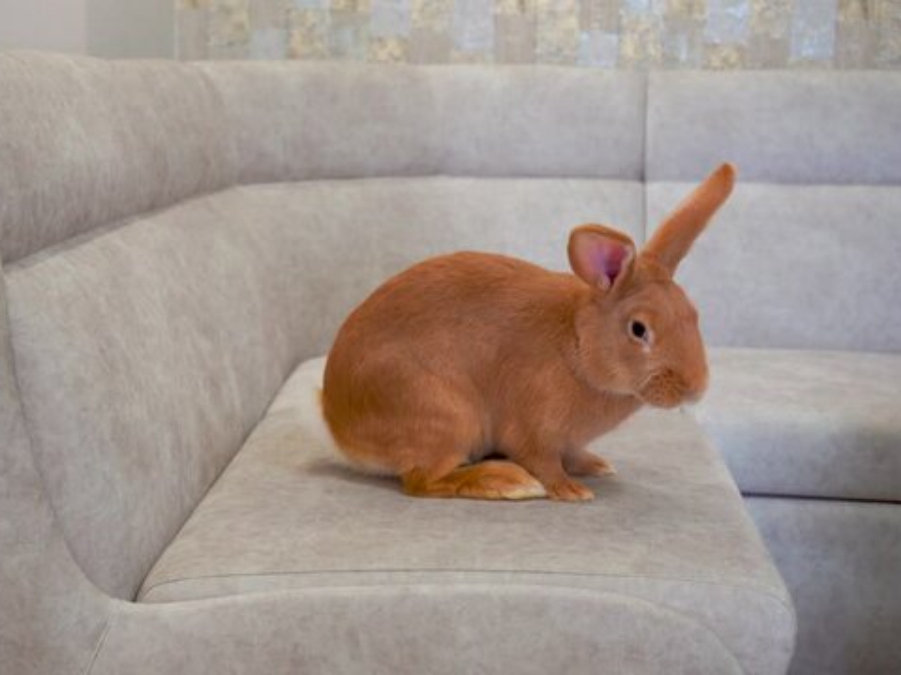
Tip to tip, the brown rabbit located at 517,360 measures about 0.41 m.
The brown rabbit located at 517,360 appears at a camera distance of 1.96 m.
